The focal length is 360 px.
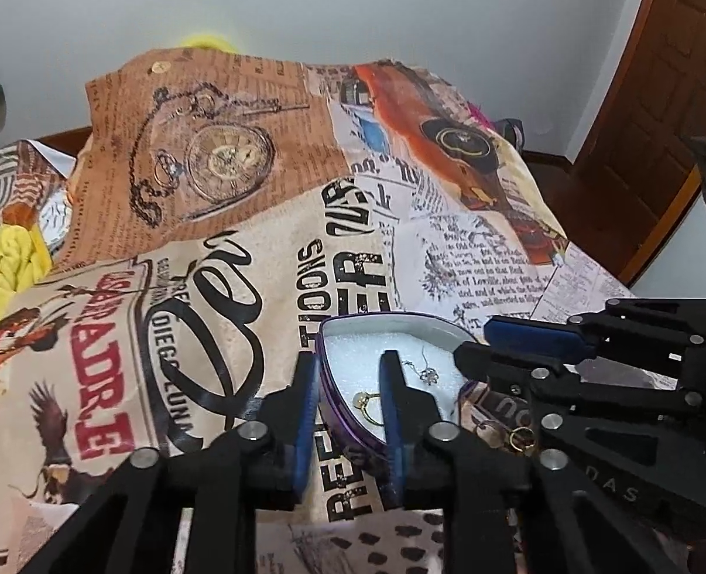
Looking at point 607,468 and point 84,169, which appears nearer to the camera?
point 607,468

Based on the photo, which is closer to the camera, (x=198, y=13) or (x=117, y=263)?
(x=117, y=263)

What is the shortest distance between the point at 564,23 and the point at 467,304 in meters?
1.85

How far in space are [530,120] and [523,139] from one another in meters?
0.39

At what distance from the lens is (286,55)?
112.7 centimetres

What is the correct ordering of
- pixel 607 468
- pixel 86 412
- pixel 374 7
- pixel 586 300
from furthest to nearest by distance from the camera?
pixel 374 7 → pixel 586 300 → pixel 86 412 → pixel 607 468

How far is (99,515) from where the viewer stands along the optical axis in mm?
49

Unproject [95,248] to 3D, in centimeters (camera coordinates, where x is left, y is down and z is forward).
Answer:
(33.4, -4.6, 37.7)

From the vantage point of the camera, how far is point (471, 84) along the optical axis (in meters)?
1.41

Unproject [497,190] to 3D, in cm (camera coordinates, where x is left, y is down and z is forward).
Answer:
(-25.4, -16.8, 57.8)

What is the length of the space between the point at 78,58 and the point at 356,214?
1.35 meters

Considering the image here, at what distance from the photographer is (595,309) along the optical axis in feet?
0.94

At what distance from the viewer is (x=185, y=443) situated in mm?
185

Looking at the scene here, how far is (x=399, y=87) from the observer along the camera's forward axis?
646 mm

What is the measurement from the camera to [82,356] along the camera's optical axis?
18.5 cm

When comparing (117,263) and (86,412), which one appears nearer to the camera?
(86,412)

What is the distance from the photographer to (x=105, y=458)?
15.3 cm

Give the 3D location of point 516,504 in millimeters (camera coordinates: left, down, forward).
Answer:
(-37, 50, 66)

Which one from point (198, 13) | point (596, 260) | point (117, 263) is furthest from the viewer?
point (596, 260)

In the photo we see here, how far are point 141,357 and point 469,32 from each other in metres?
1.64

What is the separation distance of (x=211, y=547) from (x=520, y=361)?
12.7cm

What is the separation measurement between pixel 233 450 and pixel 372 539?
0.12m

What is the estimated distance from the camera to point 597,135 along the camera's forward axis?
1.60m
